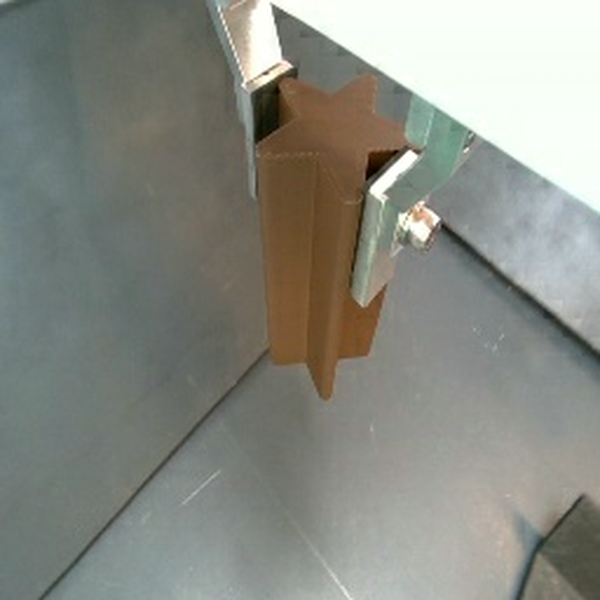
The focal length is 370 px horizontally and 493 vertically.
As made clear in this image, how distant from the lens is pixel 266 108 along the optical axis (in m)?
0.142

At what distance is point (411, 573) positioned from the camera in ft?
0.768

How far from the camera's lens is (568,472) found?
26.9 centimetres

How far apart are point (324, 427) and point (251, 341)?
2.86 inches

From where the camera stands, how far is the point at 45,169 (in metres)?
0.198

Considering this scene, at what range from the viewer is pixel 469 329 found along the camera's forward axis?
1.041 ft

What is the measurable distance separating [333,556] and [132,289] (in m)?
0.181

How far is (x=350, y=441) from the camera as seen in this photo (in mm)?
268

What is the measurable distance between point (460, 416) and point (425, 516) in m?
0.068

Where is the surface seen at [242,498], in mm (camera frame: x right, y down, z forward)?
(-34, 99, 247)

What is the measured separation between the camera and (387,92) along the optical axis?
0.334 metres

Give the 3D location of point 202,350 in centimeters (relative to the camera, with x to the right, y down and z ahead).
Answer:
(-6.3, 2.5, 25.7)

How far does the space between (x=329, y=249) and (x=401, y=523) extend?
0.607ft

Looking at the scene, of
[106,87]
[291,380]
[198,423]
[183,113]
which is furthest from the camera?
[291,380]

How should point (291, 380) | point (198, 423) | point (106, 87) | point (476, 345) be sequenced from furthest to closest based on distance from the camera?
1. point (476, 345)
2. point (291, 380)
3. point (198, 423)
4. point (106, 87)

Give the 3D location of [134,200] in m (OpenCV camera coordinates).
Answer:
(-0.097, -0.047, 0.225)

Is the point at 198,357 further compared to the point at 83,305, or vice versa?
the point at 198,357

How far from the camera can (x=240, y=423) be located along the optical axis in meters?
0.269

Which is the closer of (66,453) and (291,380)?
(66,453)

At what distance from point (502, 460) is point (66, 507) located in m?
0.294

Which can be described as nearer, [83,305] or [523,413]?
[83,305]

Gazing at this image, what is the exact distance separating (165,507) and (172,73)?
21.1 centimetres

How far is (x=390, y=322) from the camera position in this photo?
31.5cm
